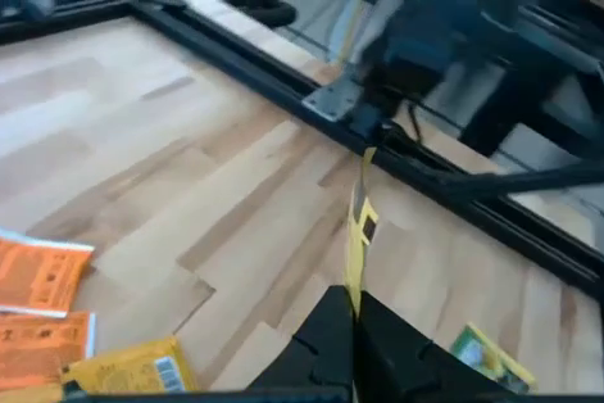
Along the approach direction, how far is the packet at (12, 274) past the fingertips, in centimeters? Reply in plain English. Looks like 16.2 centimeters.
Side offset from my fingertips to the packet at (12, 274), in centimeters? Reply in plain English. That's 22.3 centimeters to the left.
